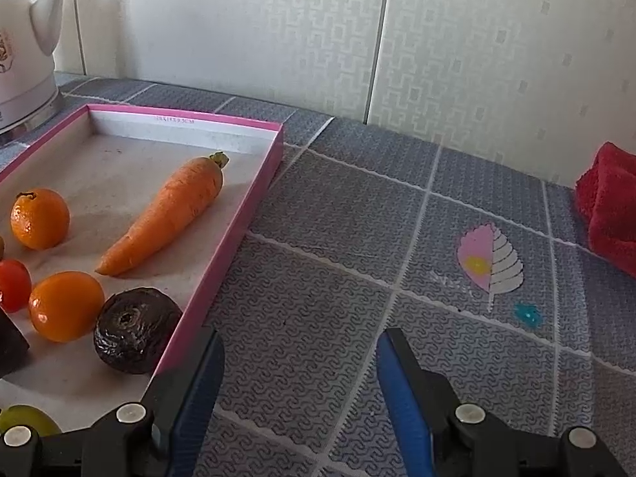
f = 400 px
1. If your eyes travel up the frame, which of the dark wrinkled round fruit at column 137, row 330 or the carrot is the final one they meet?
the carrot
2. When handing tools across in bottom-to-top image order, which of the dark wrinkled round fruit at column 137, row 330 or the carrot passes over last?
the carrot
